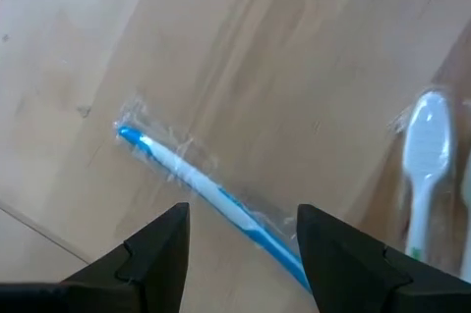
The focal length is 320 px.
Input: Would a left-to-right scan of this photo reach the white brush at pixel [424, 144] before the blue toothbrush at pixel [210, 197]?
Output: no
Input: If the blue toothbrush at pixel [210, 197] were shoved sideways into the white brush at pixel [424, 144], which side of the blue toothbrush at pixel [210, 197] would take the hit, left or right, as the camera sees it?
Output: right
